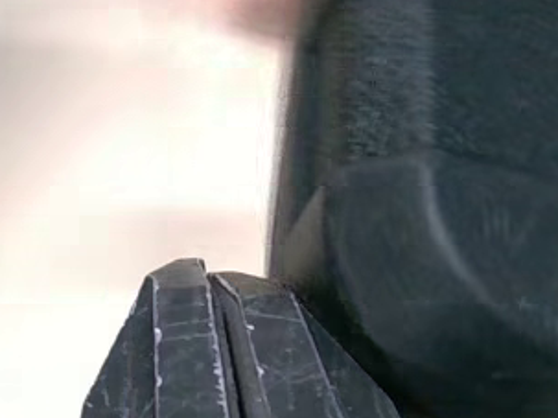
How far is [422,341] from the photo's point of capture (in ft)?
0.258

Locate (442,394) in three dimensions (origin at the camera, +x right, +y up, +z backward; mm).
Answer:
(17, -20, -79)

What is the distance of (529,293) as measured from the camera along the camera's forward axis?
0.084 meters

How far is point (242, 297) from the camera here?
0.270ft

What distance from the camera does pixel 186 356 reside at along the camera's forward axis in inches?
2.74

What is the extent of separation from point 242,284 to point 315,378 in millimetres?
21

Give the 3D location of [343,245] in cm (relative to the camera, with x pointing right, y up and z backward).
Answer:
(0.7, -0.4, -8.4)

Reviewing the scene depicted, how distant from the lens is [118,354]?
0.239 feet

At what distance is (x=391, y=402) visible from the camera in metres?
0.073

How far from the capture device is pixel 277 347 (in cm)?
7.2

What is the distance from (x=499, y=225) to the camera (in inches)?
3.41

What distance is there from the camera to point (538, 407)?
81mm

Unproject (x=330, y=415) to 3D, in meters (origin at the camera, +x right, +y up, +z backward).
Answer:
(0.005, -0.018, -0.065)
